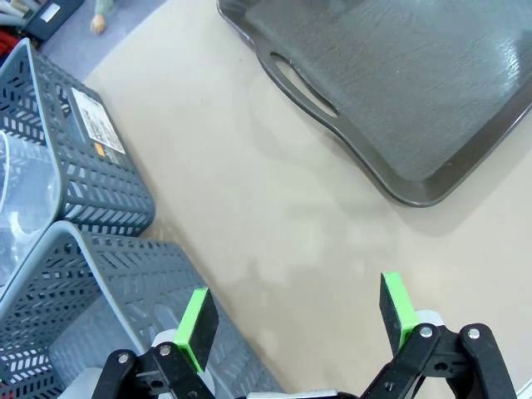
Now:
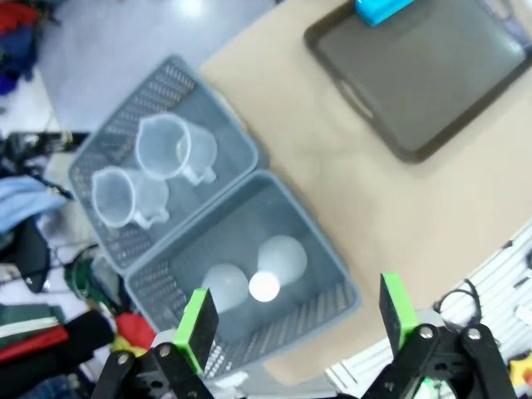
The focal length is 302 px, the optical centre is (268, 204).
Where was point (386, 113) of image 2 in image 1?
[364, 111]
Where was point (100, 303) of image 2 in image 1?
hidden
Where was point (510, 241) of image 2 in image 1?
out of view
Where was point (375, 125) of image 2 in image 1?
[342, 131]
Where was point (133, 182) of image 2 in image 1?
out of view
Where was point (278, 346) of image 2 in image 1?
out of view
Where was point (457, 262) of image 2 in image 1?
hidden
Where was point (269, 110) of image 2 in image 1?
[161, 123]
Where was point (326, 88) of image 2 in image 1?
[252, 78]
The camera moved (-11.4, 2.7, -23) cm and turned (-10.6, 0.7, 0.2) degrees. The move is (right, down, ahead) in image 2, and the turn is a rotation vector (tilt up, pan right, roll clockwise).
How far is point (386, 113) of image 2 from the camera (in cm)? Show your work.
In image 1: (364, 111)
Lens distortion: too large to triangulate
Depth by eye: about 45.1 cm
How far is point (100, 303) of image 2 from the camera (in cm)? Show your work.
In image 1: hidden, so can't triangulate
Depth by eye: about 153.7 cm
